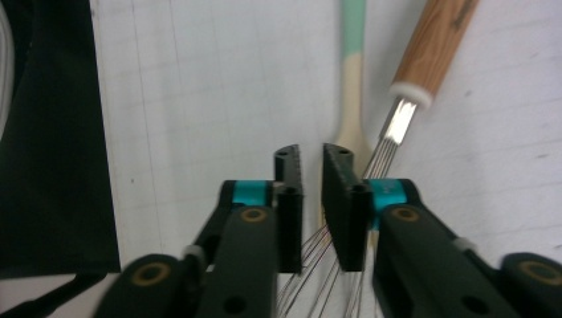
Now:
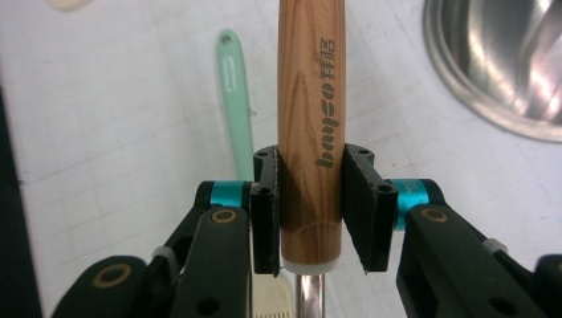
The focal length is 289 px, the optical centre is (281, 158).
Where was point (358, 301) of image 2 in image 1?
[457, 197]
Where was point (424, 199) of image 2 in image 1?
on the gripper
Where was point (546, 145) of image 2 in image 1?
out of view
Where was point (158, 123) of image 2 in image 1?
out of view
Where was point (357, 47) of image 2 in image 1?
out of view
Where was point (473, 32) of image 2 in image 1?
out of view
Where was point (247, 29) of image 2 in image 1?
out of view
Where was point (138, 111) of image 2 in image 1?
out of view
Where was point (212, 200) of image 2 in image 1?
on the gripper
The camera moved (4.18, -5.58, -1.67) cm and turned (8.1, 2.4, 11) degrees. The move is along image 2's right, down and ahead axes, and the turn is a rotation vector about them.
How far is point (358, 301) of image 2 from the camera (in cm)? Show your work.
Same point in image 1: (457, 197)
Lens distortion: small
With the camera's turn undone = (457, 197) rotated by (-8.1, -2.4, -11) degrees = (452, 204)
Shift in y = 204 - 301 = -97 px
Pixels from centre = 204 - 158 = 46 px
Depth = (focal length * move down - pixels from centre * move ahead) / shift = (289 * (-5.58) - 46 * (-1.67)) / (-97) = (-1612.62 - (-76.82)) / (-97) = -1535.8 / (-97) = 15.8 cm
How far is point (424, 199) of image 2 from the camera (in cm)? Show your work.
Same point in image 1: it moves with the camera, so can't triangulate
Depth ≈ 7.9 cm
